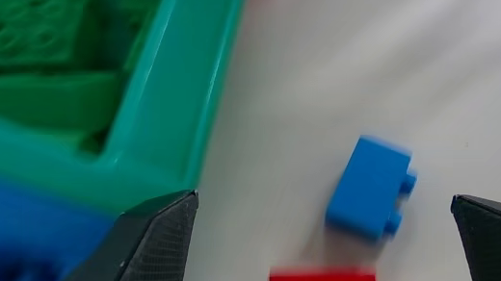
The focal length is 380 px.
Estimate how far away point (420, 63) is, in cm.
17.0
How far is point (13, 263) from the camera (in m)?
0.111
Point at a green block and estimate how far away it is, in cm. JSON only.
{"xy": [42, 31], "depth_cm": 15.8}
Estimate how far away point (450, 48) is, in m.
0.172
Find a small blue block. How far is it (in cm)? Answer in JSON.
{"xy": [377, 176], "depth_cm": 13.7}
